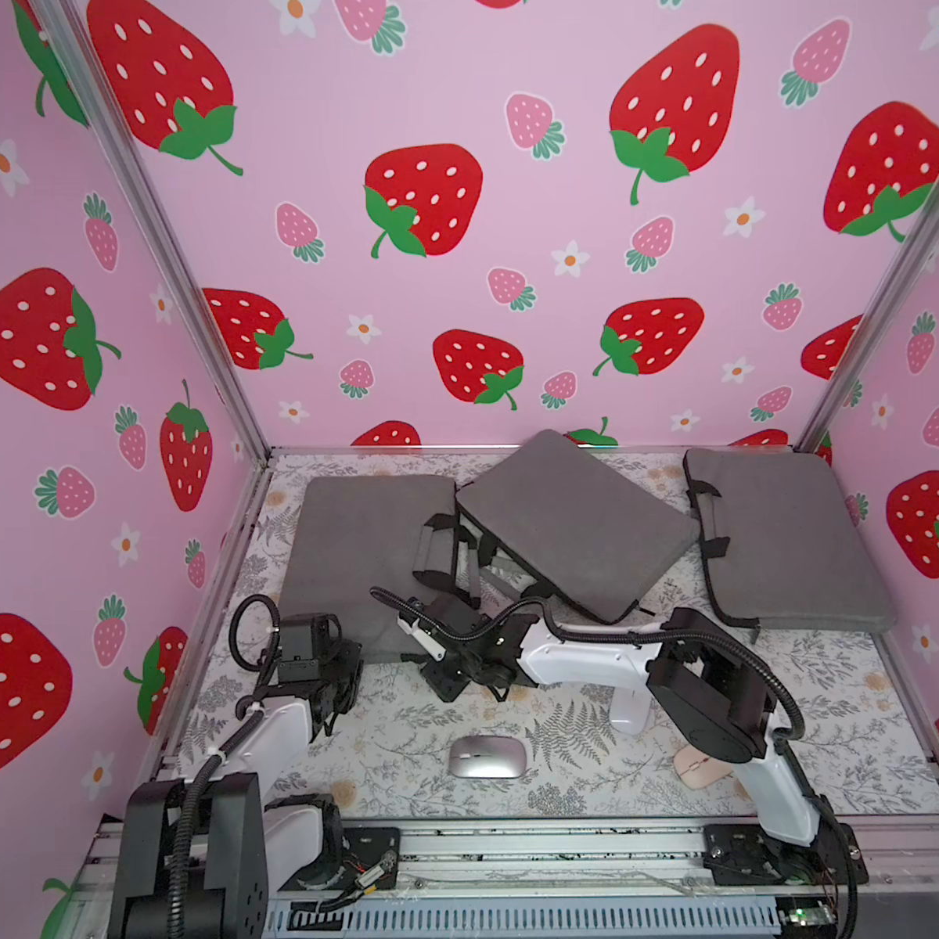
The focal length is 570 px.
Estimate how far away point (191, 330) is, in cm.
100.2
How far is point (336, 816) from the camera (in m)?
0.686
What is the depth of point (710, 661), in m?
0.574
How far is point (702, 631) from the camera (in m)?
0.544
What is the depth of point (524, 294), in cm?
100.3
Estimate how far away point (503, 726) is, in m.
0.869
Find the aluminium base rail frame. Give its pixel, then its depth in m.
(449, 861), 0.768 m
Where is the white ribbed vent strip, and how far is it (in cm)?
(754, 916), 71.8 cm
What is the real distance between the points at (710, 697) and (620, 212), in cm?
73.6
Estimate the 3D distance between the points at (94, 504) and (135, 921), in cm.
55.2
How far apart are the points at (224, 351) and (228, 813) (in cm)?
87.9
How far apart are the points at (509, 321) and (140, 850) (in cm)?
89.9
